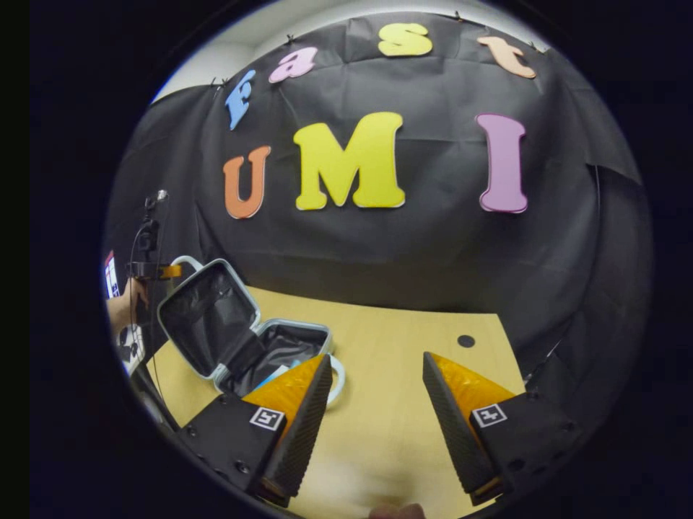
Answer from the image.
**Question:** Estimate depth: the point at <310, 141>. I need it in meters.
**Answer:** 0.716 m

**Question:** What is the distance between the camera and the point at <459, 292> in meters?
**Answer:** 0.727 m

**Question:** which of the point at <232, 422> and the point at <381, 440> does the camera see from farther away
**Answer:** the point at <381, 440>

